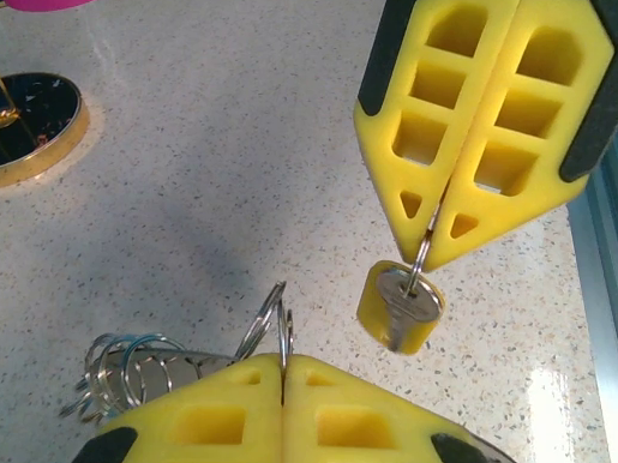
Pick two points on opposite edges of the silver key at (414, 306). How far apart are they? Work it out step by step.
Real span ≈ 1.2 cm
Endpoints: (388, 311), (441, 301)
Apparent span = √((441 - 388)² + (311 - 301)²) = 54 px
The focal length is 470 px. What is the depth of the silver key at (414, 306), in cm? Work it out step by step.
Distance = focal length · real span / apparent span = 470 · 1.2 / 54 = 10.4 cm
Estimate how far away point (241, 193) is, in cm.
38.8
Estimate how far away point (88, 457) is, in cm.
5.8
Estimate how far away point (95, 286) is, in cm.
33.9
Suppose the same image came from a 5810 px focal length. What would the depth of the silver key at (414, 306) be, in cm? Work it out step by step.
Distance = focal length · real span / apparent span = 5810 · 1.2 / 54 = 129.1 cm
